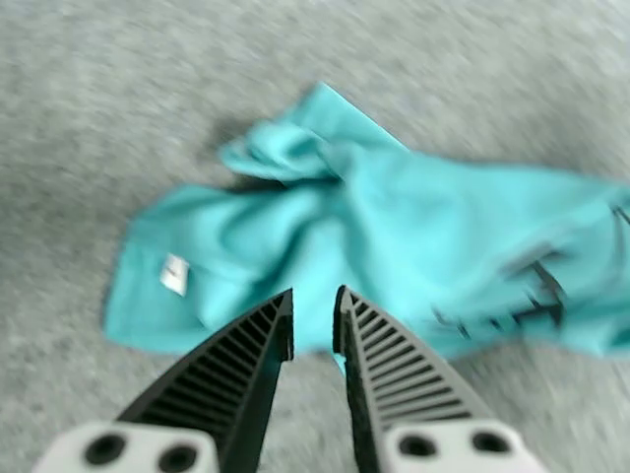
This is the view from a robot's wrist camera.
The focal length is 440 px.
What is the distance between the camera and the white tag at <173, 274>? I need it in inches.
About 8.7 in.
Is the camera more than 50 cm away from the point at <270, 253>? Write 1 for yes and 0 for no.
0
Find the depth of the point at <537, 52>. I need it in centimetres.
About 24.9 cm.
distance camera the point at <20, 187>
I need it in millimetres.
About 230 mm.
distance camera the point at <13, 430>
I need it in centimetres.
About 21.7 cm.
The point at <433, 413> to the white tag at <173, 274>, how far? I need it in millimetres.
About 167 mm.
